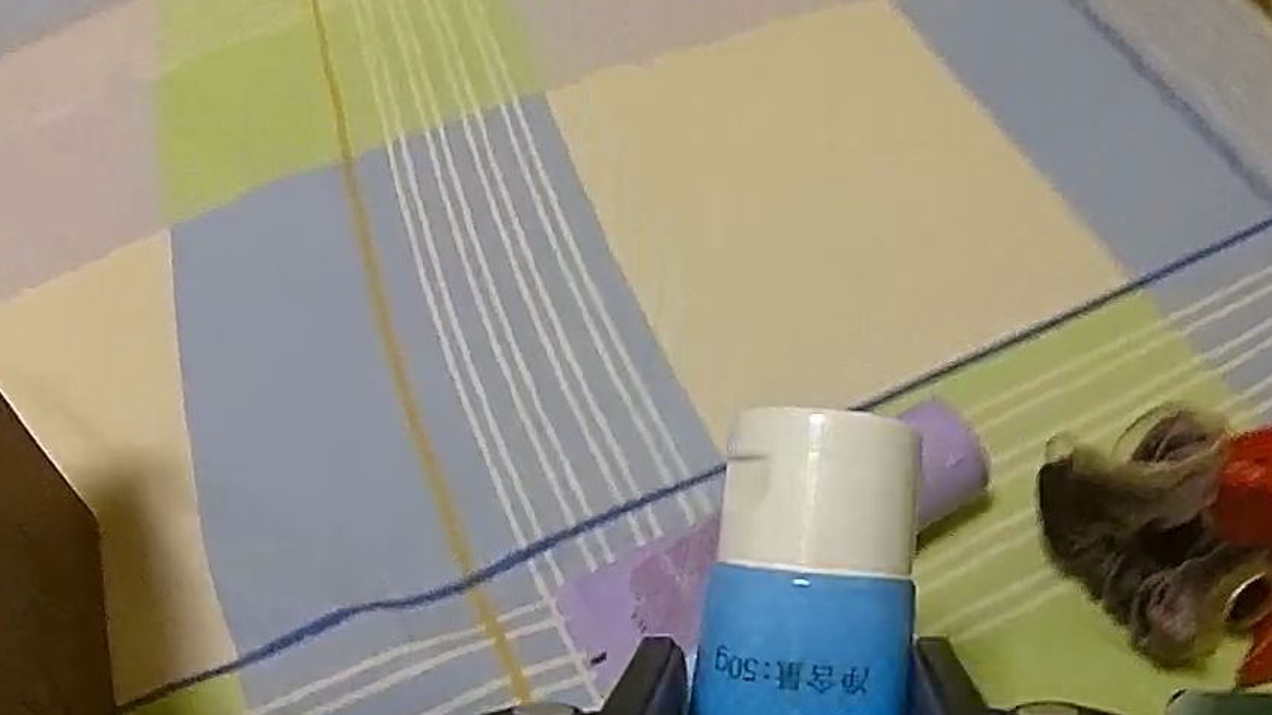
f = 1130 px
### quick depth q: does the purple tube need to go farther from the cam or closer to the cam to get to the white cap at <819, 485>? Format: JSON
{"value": "closer"}

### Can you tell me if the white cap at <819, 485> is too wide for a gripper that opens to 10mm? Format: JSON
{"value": true}

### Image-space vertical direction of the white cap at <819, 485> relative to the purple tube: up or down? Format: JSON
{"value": "up"}

